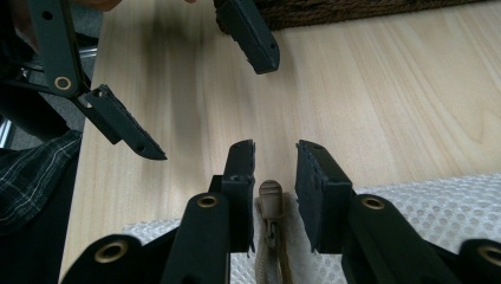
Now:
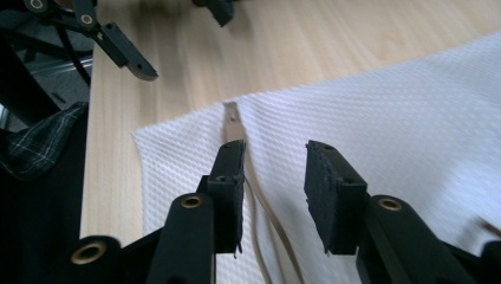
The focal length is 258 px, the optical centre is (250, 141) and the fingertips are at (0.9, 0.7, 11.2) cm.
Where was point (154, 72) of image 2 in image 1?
[161, 154]
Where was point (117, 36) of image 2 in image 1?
[109, 106]
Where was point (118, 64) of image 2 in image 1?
[111, 141]
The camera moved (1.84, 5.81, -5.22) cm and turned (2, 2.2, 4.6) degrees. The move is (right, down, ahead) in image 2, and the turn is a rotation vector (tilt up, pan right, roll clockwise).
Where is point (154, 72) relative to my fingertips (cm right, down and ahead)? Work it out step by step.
In image 1: (161, 154)
Lens distortion: small
Corrected for the turn = (161, 154) rotated by (-2, -2.2, -4.6) degrees = (151, 171)
Disparity in y = 171 - 72 = 99 px
Pixels from centre = 171 - 141 = 30 px
Depth = (focal length * move down - pixels from centre * move ahead) / disparity = (258 * 5.81 - 30 * (-5.22)) / 99 = (1498.98 - (-156.6)) / 99 = 1655.58 / 99 = 16.7 cm
Right of the camera = (x - centre x) * depth / focal length = (154 - 250) * 16.7 / 258 = -6.2 cm
Down from the camera = (y - centre y) * depth / focal length = (72 - 141) * 16.7 / 258 = -4.5 cm
From the fingertips = (right, down, depth) - fingertips = (-6.2, -4.5, 16.7) - (0.9, 0.7, 11.2) = (-7.1, -5.2, 5.5) cm
Would the fingertips close on that exact spot? no
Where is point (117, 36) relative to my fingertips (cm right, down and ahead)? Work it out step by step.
In image 1: (109, 106)
Lens distortion: small
Corrected for the turn = (109, 106) rotated by (-2, -2.2, -4.6) degrees = (94, 126)
Disparity in y = 126 - 36 = 90 px
Pixels from centre = 126 - 141 = -15 px
Depth = (focal length * move down - pixels from centre * move ahead) / disparity = (258 * 5.81 - (-15) * (-5.22)) / 90 = (1498.98 - 78.3) / 90 = 1420.68 / 90 = 15.8 cm
Right of the camera = (x - centre x) * depth / focal length = (117 - 250) * 15.8 / 258 = -8.1 cm
Down from the camera = (y - centre y) * depth / focal length = (36 - 141) * 15.8 / 258 = -6.4 cm
From the fingertips = (right, down, depth) - fingertips = (-8.1, -6.4, 15.8) - (0.9, 0.7, 11.2) = (-9.0, -7.1, 4.6) cm
Would the fingertips close on that exact spot? no
